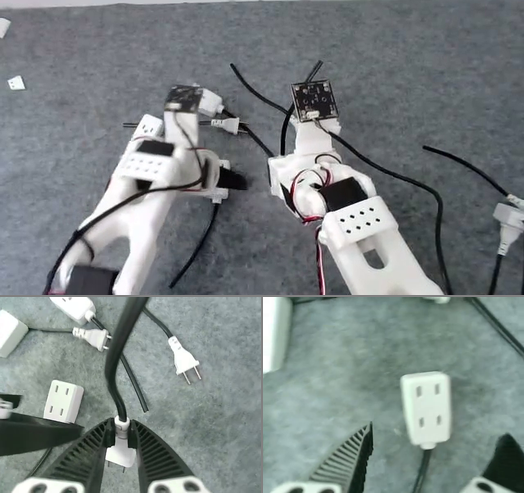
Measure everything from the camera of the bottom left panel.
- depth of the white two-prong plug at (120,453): 14.4 cm
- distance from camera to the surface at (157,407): 19.9 cm
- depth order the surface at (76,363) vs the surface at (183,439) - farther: the surface at (76,363)
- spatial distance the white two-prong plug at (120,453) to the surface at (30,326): 20.2 cm
